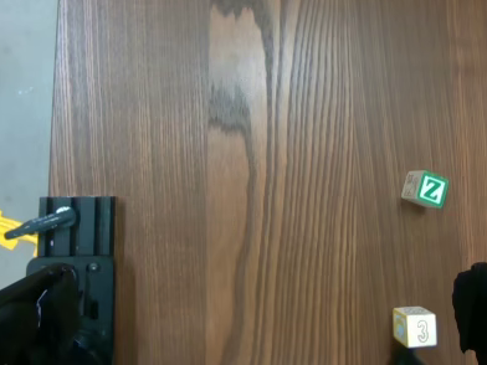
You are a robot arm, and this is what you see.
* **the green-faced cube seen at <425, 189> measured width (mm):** 40
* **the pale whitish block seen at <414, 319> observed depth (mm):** 380
